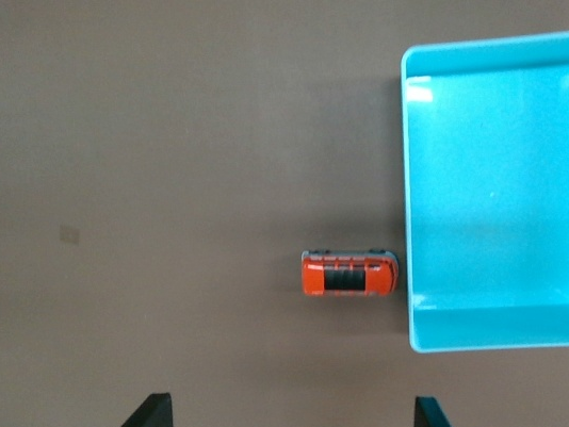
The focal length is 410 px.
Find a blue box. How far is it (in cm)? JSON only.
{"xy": [531, 130], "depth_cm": 48.8}
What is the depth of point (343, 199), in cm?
52.7
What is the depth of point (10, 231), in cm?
57.5
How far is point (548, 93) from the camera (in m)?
0.48
